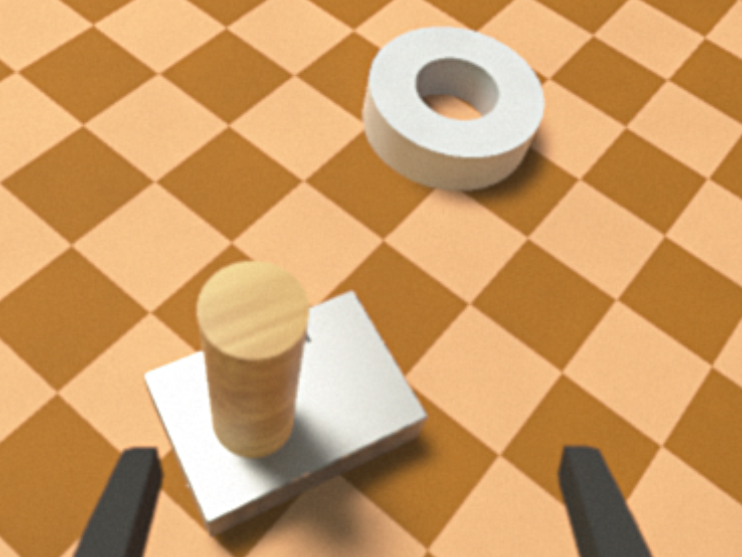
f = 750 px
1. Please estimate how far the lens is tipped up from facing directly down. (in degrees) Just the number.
33
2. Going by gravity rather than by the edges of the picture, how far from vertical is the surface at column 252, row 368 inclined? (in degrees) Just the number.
1
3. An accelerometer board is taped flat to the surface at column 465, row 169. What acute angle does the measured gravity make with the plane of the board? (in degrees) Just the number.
0
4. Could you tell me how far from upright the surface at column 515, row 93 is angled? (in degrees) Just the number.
90
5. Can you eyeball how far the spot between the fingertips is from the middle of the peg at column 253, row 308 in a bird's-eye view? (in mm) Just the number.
40
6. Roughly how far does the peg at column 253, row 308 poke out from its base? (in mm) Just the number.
63
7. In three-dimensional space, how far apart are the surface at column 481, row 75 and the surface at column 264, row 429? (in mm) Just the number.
174
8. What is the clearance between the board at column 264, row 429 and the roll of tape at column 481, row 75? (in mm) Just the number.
64
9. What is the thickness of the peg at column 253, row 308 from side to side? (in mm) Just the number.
23
